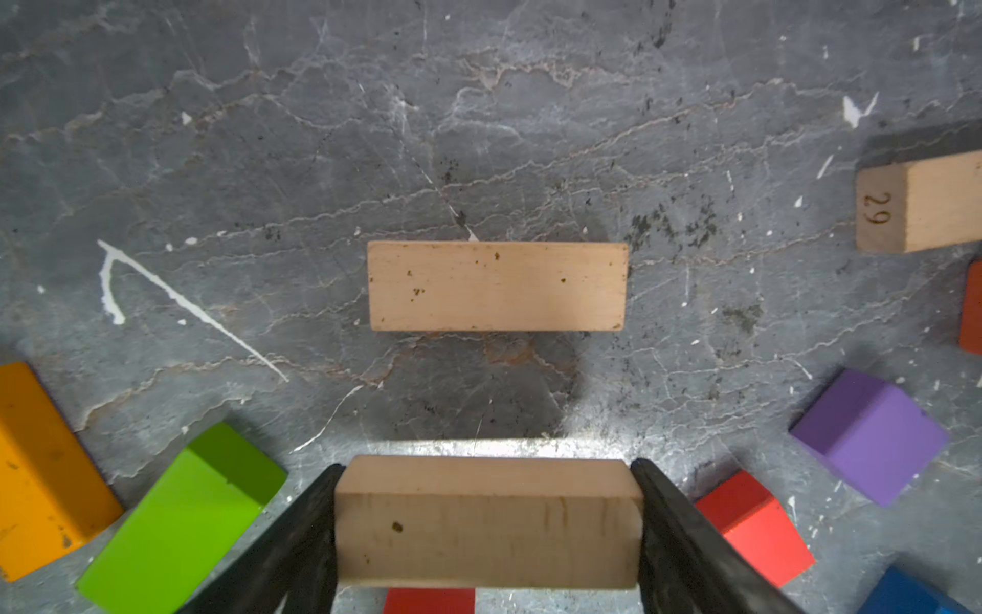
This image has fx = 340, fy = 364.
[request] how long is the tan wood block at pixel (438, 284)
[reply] 7.4 centimetres.
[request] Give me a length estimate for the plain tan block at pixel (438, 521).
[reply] 7.3 centimetres.
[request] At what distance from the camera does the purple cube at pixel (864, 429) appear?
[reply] 10.8 centimetres.
